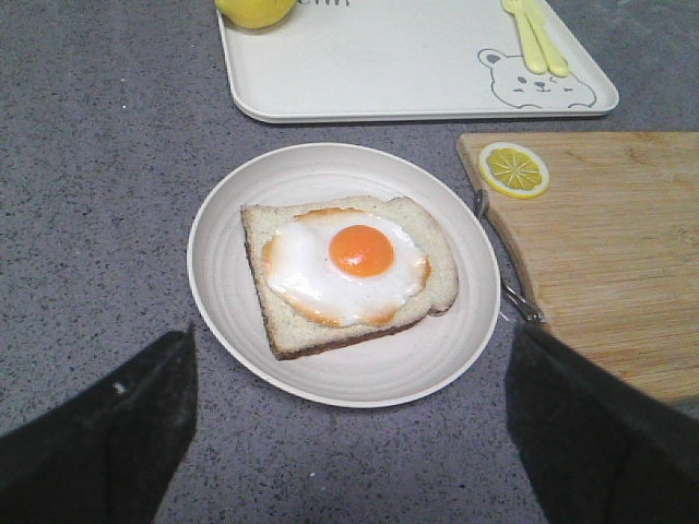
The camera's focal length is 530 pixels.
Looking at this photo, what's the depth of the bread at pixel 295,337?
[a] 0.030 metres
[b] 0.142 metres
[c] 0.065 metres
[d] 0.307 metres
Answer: d
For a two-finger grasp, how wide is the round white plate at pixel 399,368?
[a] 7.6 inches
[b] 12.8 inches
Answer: a
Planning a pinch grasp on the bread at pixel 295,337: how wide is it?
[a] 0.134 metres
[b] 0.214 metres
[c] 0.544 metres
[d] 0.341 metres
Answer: a
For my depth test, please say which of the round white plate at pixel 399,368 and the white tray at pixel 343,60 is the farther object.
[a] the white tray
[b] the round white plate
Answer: a
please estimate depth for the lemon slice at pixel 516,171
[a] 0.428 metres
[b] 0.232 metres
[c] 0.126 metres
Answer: a
